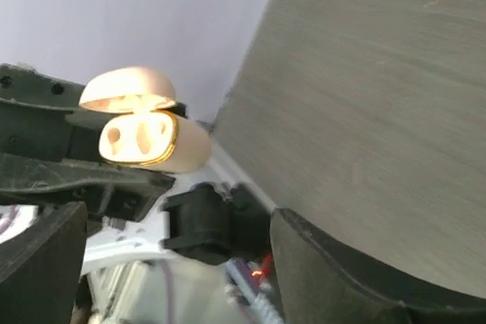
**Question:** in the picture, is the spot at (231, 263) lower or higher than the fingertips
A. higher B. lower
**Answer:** B

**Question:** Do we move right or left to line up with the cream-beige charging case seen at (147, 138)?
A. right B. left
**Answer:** B

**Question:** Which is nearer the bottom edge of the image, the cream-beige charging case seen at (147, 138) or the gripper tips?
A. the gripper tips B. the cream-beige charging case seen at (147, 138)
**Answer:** A

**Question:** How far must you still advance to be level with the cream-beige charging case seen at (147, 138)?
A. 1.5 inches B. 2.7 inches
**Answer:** A

